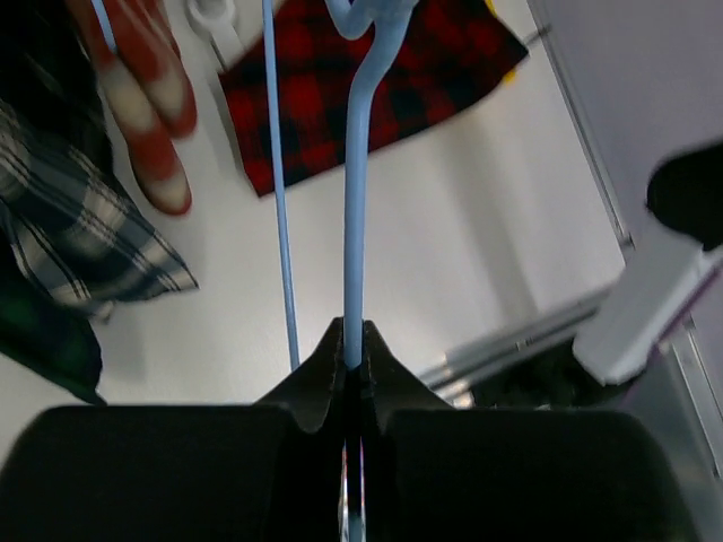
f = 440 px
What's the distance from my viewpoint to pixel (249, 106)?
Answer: Approximately 21.3 inches
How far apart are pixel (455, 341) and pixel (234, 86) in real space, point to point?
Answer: Approximately 17.1 inches
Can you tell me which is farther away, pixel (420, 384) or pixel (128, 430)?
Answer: Pixel (420, 384)
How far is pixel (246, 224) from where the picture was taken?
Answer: Approximately 21.3 inches
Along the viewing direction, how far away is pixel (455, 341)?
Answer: Approximately 23.4 inches
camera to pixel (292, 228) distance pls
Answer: Approximately 21.8 inches
